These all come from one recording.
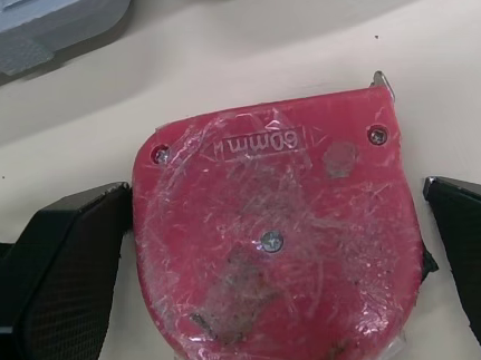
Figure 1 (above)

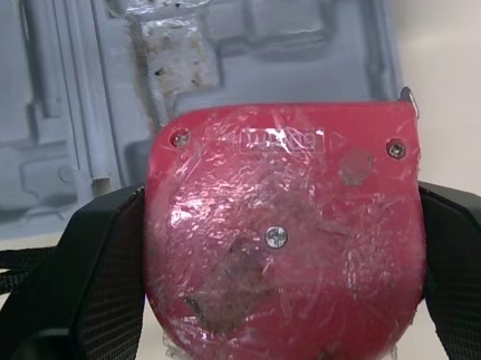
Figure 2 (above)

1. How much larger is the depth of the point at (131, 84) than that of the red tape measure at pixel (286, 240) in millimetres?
101 millimetres
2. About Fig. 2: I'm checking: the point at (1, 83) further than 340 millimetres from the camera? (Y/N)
N
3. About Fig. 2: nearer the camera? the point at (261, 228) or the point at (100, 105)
the point at (261, 228)
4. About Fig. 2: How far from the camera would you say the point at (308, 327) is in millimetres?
82 millimetres
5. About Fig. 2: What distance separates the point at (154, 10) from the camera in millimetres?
189 millimetres
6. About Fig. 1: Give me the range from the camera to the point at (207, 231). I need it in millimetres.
86 millimetres
